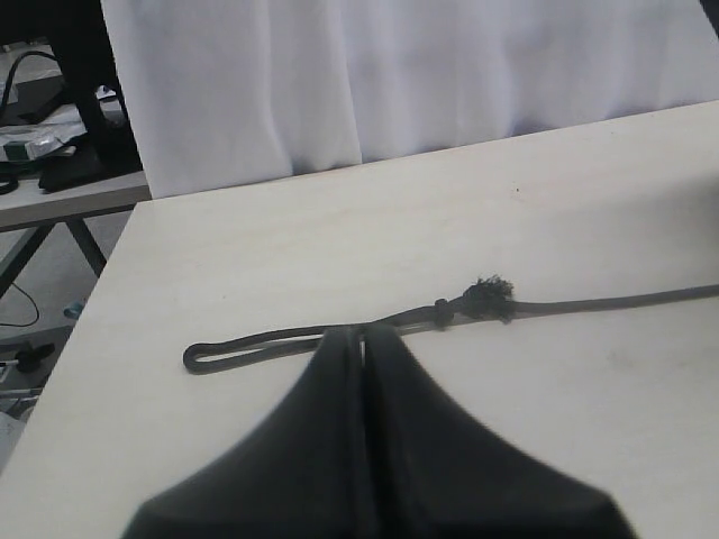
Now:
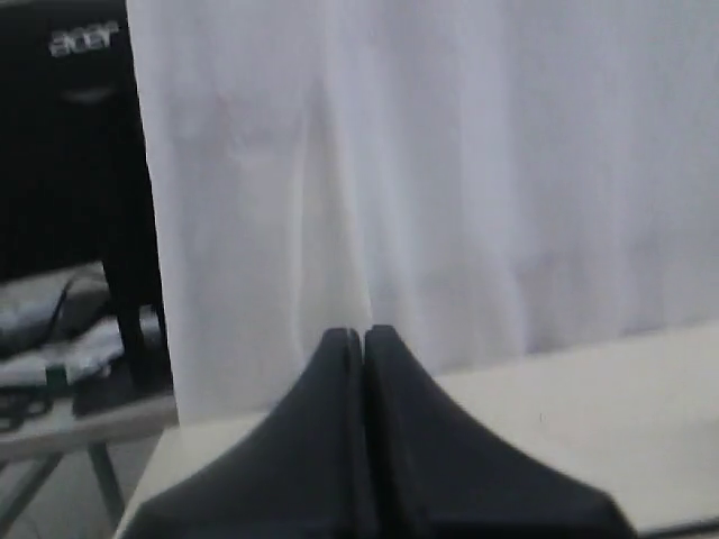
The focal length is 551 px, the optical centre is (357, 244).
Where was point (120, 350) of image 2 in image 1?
[82, 129]
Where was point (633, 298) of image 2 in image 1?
[628, 74]
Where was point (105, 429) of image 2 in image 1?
[75, 204]
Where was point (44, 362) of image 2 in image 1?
[0, 138]
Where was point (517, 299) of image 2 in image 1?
[506, 73]
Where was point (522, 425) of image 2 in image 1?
[499, 198]
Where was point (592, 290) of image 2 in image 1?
[588, 64]
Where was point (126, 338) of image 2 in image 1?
[86, 118]
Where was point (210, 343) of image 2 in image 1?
[175, 115]
